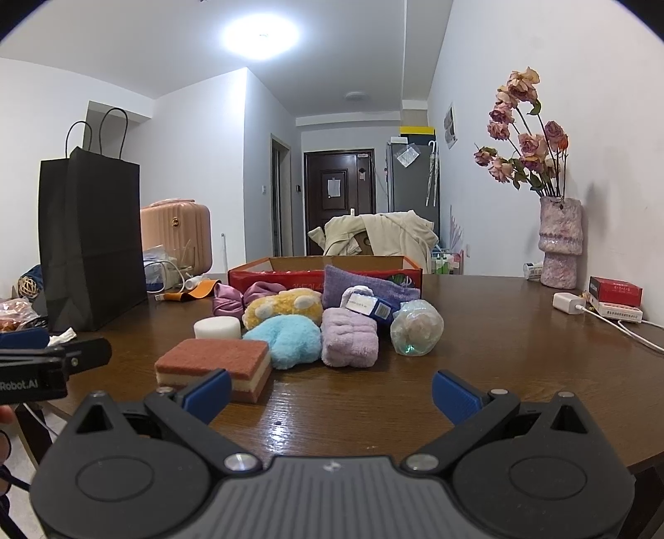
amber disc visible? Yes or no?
no

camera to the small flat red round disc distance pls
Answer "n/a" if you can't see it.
n/a

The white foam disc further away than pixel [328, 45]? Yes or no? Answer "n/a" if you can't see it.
no

